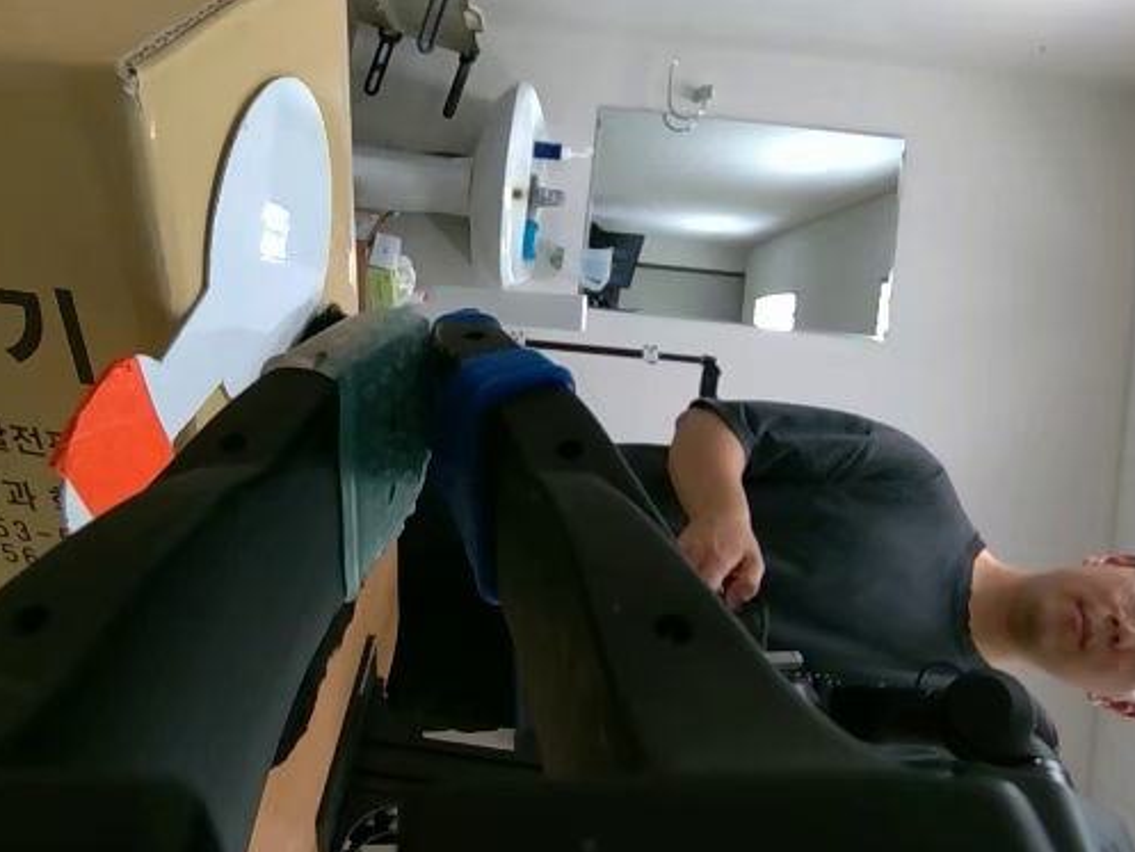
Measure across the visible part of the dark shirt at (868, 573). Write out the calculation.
Actual size ≈ 33.8 cm
Edge pixels: (821, 409), (901, 683)
Apparent size = sqrt((901 - 821)^2 + (683 - 409)^2) = 285 px
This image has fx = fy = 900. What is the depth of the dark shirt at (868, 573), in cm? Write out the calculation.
Distance = focal length * actual size / apparent size = 900 * 33.8 / 285 = 106.7 cm
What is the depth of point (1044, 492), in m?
2.540
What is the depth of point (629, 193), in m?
2.717
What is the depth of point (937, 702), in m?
1.008
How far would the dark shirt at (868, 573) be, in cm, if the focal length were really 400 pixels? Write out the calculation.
Distance = focal length * actual size / apparent size = 400 * 33.8 / 285 = 47.4 cm
